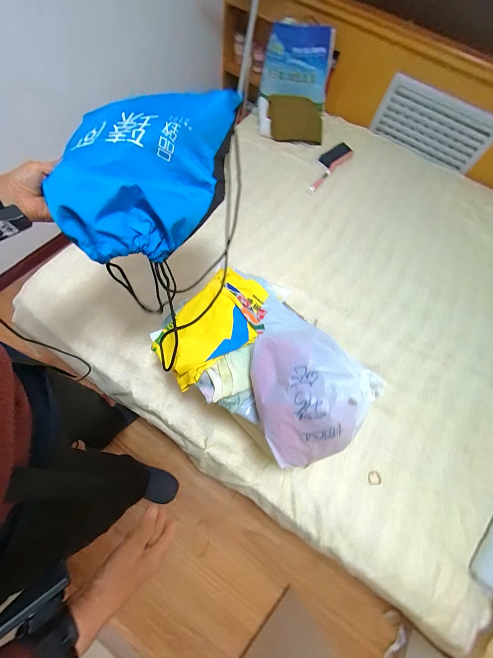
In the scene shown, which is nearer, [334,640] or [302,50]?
[334,640]

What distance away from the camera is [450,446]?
0.738m

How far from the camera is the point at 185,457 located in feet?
3.585

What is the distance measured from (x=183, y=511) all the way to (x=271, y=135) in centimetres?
177.3

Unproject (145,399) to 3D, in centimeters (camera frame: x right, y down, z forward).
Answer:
(-29.7, 20.8, 74.4)

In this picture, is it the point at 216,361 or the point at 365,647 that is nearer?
the point at 216,361

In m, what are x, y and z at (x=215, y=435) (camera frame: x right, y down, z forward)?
(-0.088, 0.300, 0.712)

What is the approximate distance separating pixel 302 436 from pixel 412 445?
0.505 metres

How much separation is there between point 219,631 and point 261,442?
28.75 inches

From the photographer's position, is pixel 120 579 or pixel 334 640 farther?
pixel 334 640

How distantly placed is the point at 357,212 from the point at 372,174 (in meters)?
0.308

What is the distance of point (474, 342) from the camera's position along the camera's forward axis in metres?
0.889

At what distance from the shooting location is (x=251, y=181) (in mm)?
1158

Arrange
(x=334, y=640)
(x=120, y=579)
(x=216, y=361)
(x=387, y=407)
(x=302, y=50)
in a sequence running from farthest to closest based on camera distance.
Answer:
1. (x=302, y=50)
2. (x=334, y=640)
3. (x=387, y=407)
4. (x=216, y=361)
5. (x=120, y=579)

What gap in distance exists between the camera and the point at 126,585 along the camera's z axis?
0.317 m

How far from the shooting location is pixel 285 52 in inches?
43.56

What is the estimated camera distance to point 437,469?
705 millimetres

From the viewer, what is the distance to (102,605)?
294 millimetres

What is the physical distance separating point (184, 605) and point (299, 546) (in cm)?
44.9

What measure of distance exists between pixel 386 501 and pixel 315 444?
0.411m

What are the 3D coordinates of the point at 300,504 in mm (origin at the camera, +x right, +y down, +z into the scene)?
(142, 462, 665)

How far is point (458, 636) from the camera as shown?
21.77 inches

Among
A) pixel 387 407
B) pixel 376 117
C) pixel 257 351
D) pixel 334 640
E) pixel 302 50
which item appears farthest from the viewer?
pixel 376 117
